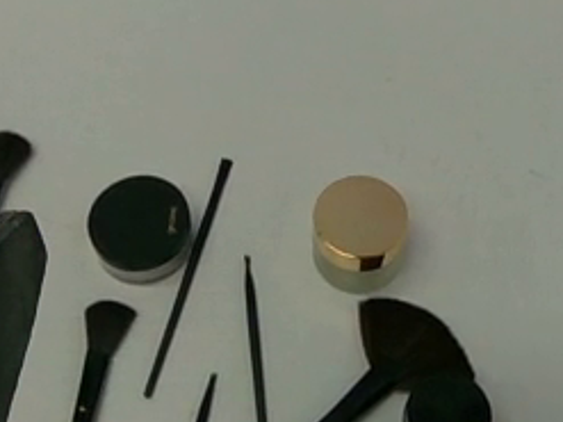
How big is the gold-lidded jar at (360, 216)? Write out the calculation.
Actual span ≈ 6.8 cm
Edge pixels: (360, 176), (360, 293)
Span in the image = 293 - 176 = 117 px
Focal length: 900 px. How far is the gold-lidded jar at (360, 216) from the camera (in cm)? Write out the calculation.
Depth = focal length × actual span / span in the image = 900 × 6.8 / 117 = 52.3 cm
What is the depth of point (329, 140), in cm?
60.4
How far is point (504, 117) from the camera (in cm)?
61.5
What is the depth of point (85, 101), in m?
0.622
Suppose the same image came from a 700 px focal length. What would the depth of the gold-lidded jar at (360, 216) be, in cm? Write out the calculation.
Depth = focal length × actual span / span in the image = 700 × 6.8 / 117 = 40.7 cm
